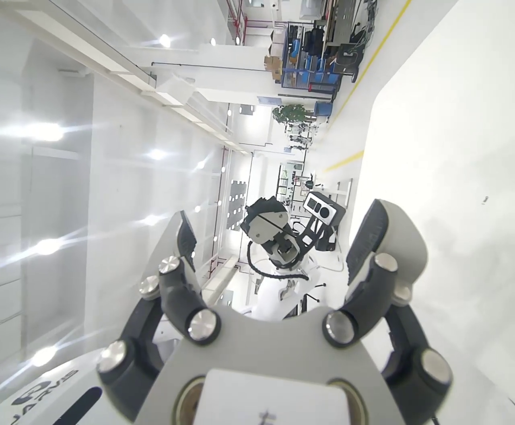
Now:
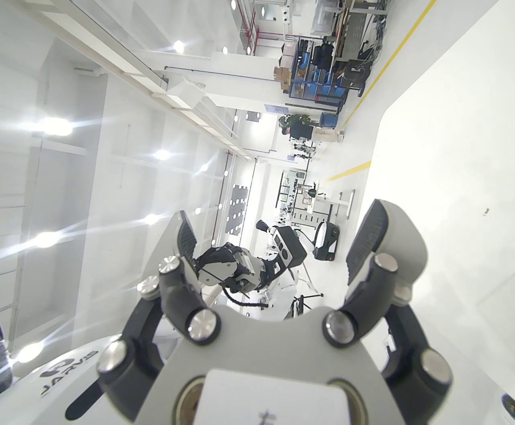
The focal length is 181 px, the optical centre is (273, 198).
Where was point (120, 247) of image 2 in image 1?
[122, 249]
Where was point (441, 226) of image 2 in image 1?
[438, 218]
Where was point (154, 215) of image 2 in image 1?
[154, 216]
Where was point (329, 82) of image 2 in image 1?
[321, 69]
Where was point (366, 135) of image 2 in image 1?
[362, 122]
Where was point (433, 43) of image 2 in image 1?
[427, 21]
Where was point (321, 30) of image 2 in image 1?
[310, 14]
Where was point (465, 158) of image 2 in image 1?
[461, 144]
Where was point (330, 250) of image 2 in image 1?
[331, 240]
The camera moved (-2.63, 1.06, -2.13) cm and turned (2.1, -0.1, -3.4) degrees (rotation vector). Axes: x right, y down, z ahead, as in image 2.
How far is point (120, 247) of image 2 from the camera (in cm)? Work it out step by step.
Same point in image 1: (122, 249)
Lens distortion: small
Without the rotation = (122, 249) rotated by (-2.1, 0.1, 3.4) degrees = (118, 247)
Parallax in x = 118 - 120 = -2 px, too small to triangulate
Depth by eye ≈ 425.9 cm
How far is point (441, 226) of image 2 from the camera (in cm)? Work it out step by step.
Same point in image 1: (438, 218)
Lens distortion: small
Without the rotation = (438, 218) rotated by (-2.1, 0.1, 3.4) degrees = (438, 235)
Parallax in y = 235 - 226 = 9 px, too small to triangulate
Depth by eye ≈ 33.4 cm
